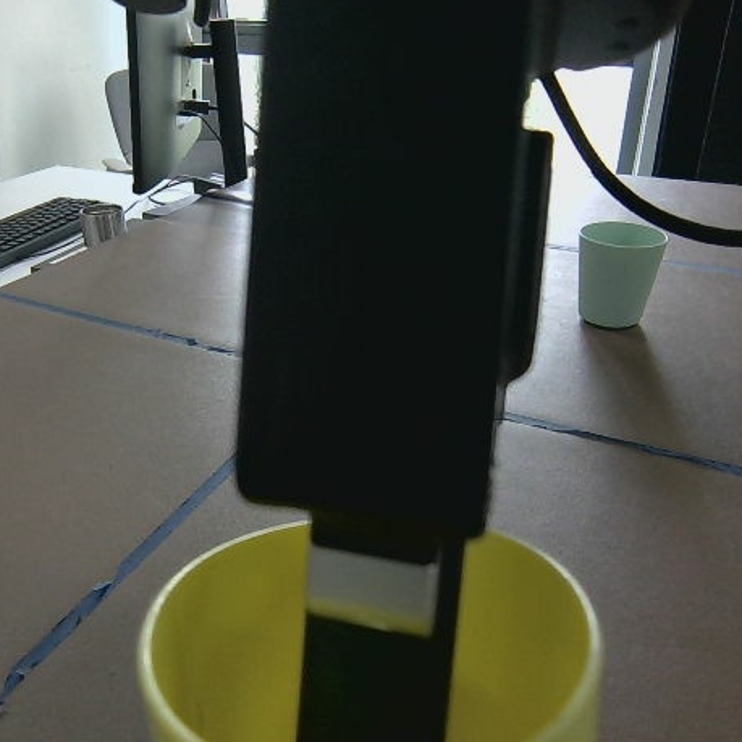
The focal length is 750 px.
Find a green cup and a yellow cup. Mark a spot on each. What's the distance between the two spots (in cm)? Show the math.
Green cup: at (621, 252), depth ~ 65.1 cm
Yellow cup: at (222, 632), depth ~ 13.6 cm
Offset across the image ~ 31.6 cm
Depth offset = 65.1 - 13.6 = 51.5 cm
Straight-line distance = sqrt(offset across the image**2 + depth offset**2) = sqrt(31.6**2 + 51.5**2) = 60.4 cm
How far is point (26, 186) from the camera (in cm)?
152.3
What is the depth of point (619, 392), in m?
0.59
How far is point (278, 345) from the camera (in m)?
0.11
